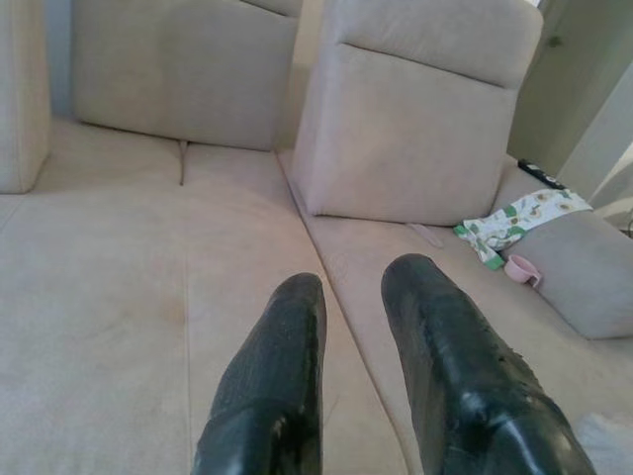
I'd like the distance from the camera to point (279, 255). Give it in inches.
That's 32.9in.
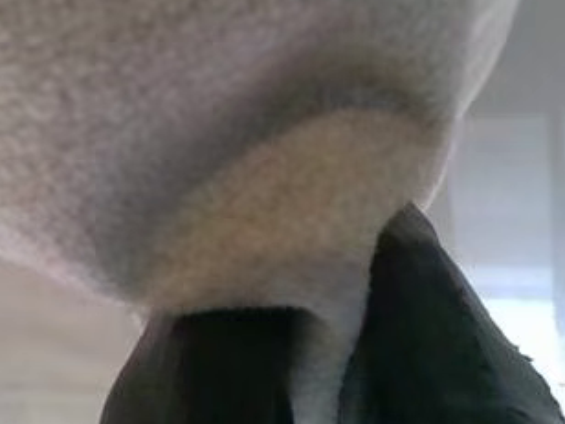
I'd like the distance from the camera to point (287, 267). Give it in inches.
That's 2.4in.
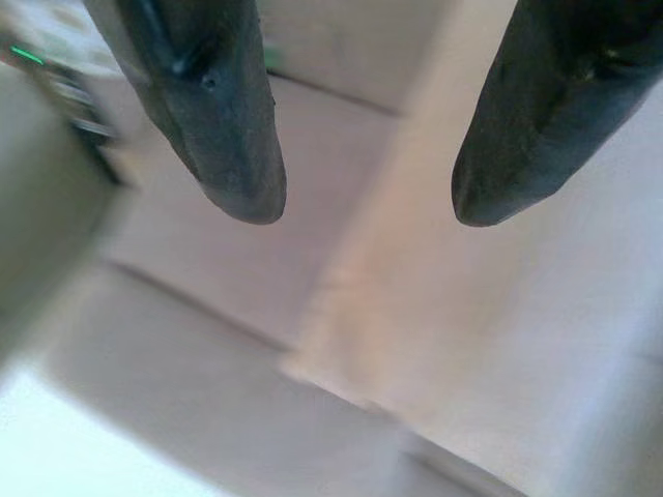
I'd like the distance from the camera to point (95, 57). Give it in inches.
That's 25.0in.
